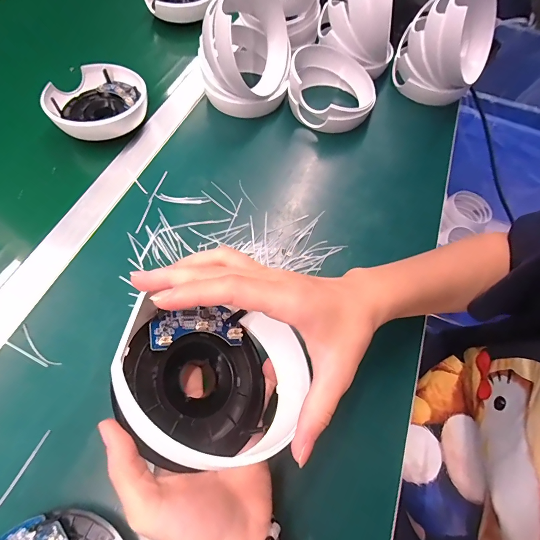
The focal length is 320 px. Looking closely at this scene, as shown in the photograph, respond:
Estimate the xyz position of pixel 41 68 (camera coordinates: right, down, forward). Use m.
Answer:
(-0.617, -0.546, 0.879)

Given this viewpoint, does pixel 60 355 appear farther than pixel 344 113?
No

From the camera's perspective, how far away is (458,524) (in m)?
0.282

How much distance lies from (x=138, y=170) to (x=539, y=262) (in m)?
0.390

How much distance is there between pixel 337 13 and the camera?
43.0 centimetres

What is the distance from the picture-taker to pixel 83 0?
79.8 cm

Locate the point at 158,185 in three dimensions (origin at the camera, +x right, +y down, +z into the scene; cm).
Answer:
(-12.8, -9.7, 37.4)

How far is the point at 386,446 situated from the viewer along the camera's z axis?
274mm

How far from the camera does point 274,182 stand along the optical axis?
1.281 feet

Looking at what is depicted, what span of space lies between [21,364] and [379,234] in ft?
1.184

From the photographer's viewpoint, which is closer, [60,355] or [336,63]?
[60,355]

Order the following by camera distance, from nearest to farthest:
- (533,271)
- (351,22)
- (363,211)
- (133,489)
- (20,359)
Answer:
(133,489) < (533,271) < (20,359) < (363,211) < (351,22)

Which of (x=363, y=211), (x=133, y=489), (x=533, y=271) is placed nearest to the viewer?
(x=133, y=489)

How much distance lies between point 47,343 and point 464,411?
393mm

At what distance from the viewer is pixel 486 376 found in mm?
272

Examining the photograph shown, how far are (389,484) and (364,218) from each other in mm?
254

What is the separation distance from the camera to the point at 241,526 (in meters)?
0.178

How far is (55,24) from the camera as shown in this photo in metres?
0.823

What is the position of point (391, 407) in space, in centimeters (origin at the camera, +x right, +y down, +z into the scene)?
(10.8, 12.2, 28.8)

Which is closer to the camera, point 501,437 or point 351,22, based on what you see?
point 501,437

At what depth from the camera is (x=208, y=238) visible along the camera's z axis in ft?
1.131

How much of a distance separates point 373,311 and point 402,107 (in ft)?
1.340

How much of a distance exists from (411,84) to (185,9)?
0.360 meters
